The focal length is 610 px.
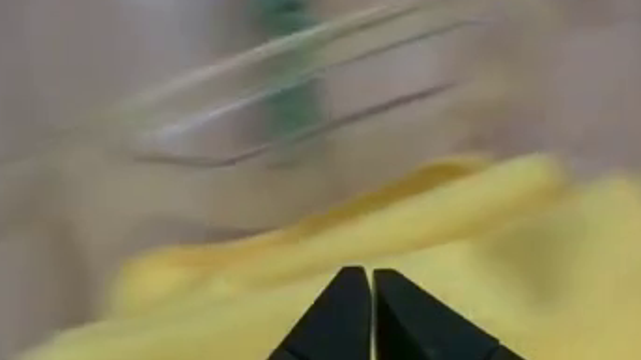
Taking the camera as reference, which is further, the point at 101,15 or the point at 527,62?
the point at 101,15

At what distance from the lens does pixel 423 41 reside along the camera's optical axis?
8.31 inches

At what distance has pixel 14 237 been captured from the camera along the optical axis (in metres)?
0.21

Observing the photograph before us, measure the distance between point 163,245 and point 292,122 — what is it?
0.200 feet

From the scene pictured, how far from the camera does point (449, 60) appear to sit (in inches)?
8.21

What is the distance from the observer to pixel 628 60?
0.20 metres

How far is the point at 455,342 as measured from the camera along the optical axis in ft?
0.25

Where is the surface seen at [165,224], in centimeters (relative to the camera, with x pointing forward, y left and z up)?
(20.9, 5.3, -1.5)

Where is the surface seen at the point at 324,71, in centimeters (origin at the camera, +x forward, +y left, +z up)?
(21.3, -0.1, 3.8)

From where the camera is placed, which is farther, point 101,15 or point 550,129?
point 101,15

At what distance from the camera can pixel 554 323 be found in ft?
0.45

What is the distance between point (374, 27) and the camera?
0.21 meters

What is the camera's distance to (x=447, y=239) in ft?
0.49

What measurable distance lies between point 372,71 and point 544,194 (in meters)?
0.08

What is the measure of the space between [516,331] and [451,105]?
9.1cm

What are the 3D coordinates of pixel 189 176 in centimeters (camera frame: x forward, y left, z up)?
(21.2, 4.5, 0.1)

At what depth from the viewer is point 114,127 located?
21.9 cm

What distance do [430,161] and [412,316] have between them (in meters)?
0.12
